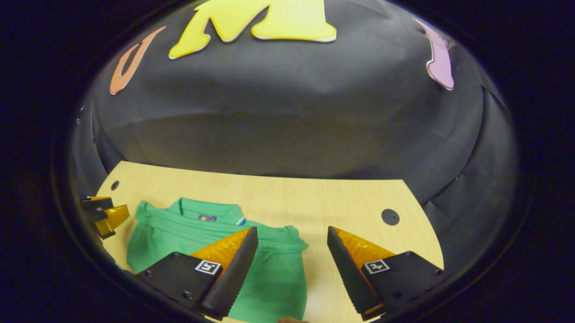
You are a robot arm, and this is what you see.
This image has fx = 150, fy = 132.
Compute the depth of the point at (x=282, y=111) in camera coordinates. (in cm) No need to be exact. 26 cm.
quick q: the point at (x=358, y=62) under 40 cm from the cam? Yes.
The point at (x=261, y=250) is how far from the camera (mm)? 202 mm.
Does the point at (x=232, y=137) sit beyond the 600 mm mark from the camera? No.
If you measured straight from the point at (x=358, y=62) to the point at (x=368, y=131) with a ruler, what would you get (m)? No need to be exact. 0.17 m.
